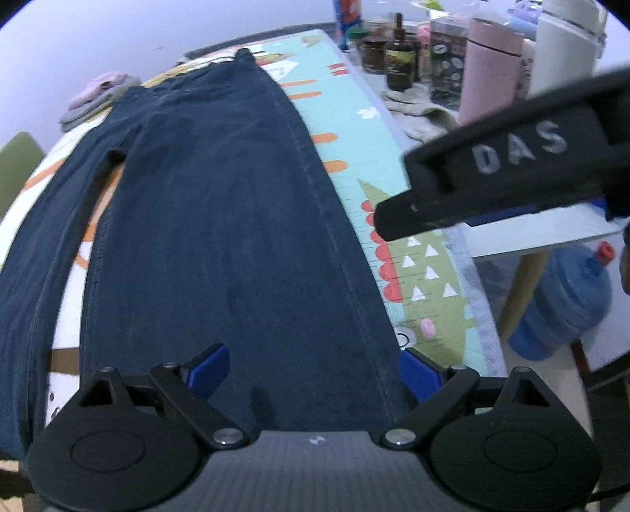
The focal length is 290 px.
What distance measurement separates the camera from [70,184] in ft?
1.13

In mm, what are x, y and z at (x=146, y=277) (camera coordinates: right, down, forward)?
(-150, -1, 232)

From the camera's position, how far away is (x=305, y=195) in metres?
0.27

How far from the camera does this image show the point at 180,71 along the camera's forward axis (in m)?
0.64

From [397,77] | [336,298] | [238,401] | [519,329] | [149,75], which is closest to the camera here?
[238,401]

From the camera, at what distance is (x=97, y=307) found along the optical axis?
219 mm

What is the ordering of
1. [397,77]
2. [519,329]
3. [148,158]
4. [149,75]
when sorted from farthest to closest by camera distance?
[149,75], [519,329], [397,77], [148,158]

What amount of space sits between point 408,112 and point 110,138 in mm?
501

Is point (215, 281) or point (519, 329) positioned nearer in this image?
point (215, 281)

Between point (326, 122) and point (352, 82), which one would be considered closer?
point (326, 122)

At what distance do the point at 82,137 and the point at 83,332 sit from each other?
1.754ft

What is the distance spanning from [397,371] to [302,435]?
0.14m

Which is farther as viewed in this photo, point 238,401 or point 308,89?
point 308,89

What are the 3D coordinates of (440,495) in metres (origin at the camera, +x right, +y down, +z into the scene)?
(0.023, 0.040, 0.040)

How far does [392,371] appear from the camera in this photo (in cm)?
18.5

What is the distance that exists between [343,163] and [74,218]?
33.3 centimetres

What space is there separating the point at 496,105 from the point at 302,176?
24.0 cm

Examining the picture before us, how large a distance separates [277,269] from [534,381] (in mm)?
189

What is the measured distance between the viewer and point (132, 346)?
0.660 ft

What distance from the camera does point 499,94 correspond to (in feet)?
0.76

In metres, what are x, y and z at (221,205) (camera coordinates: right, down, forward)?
(-0.091, -0.071, 0.270)

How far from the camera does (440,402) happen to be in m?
0.07

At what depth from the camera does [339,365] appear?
0.623 feet
